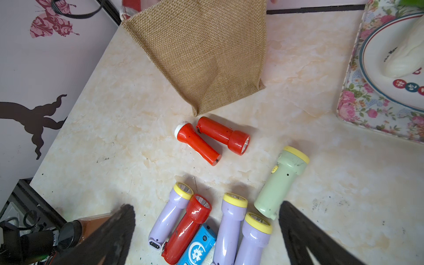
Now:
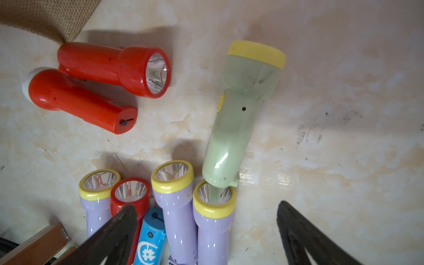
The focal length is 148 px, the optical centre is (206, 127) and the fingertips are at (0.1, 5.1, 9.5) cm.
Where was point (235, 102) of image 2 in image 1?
[283, 170]
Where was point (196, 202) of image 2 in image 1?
[250, 218]
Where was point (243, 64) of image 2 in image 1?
[291, 156]
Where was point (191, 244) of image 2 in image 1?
[233, 254]
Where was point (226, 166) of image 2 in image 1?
[272, 202]
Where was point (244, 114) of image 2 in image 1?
[287, 177]
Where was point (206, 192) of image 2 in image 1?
[254, 217]
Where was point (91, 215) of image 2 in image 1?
[172, 207]
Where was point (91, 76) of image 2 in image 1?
[210, 134]
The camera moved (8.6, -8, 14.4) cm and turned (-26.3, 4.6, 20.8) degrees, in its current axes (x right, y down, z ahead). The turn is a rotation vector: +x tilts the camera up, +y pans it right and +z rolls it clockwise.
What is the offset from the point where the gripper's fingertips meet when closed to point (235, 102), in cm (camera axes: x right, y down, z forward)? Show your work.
Match in image 1: (283, 170)
Lens distortion: small
With the camera's turn undone = (283, 170) rotated by (26.3, -4.6, -20.8) degrees = (267, 74)
Shift in x = 267 - 235 = 32 px
Pixels from centre = 267 - 206 = 61 px
Depth = (focal length · move right - pixels from centre · move ahead) / shift = (148 · 8.6 - 61 · 14.4) / 32 = (1272.8 - 878.4) / 32 = 394.4 / 32 = 12.3 cm
Right of the camera ≈ 2.3 cm
Down from the camera ≈ -1.9 cm
Offset = (right, down, depth) - fingertips = (2.3, -1.9, 12.3) - (0.1, 5.1, 9.5) = (2.2, -7.0, 2.8) cm
Between the fingers? no
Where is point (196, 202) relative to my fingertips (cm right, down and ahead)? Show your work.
Match in image 1: (250, 218)
Lens distortion: small
With the camera's turn undone = (250, 218) rotated by (26.3, -4.6, -20.8) degrees = (247, 125)
Shift in y = 125 - 202 = -77 px
Pixels from centre = 125 - 127 = -2 px
Depth = (focal length · move down - pixels from centre · move ahead) / shift = (148 · (-8) - (-2) · 14.4) / (-77) = (-1184 - (-28.8)) / (-77) = -1155.2 / (-77) = 15.0 cm
Right of the camera ≈ -1.0 cm
Down from the camera ≈ 7.0 cm
Offset = (right, down, depth) - fingertips = (-1.0, 7.0, 15.0) - (0.1, 5.1, 9.5) = (-1.1, 1.9, 5.5) cm
Between the fingers? no
